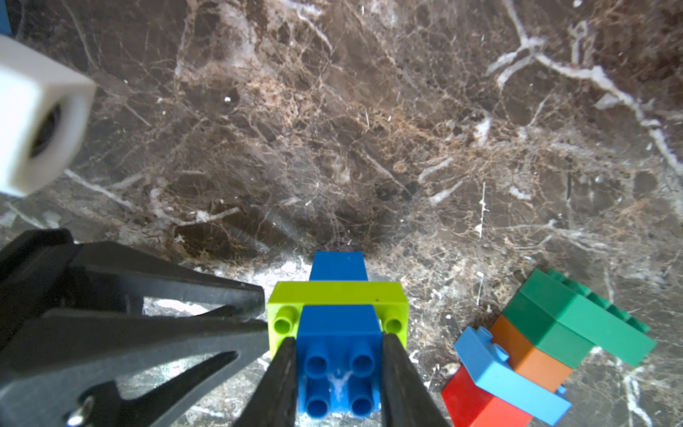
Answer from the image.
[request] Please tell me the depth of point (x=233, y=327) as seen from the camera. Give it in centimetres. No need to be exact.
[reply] Approx. 10 centimetres.
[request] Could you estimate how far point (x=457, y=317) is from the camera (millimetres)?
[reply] Approx. 175 millimetres.
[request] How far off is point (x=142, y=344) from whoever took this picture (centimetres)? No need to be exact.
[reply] Approx. 8 centimetres.
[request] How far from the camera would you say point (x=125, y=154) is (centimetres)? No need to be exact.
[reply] Approx. 15 centimetres.
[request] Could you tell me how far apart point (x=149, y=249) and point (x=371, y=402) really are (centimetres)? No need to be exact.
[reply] Approx. 17 centimetres.
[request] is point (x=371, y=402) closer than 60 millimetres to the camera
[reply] Nope.
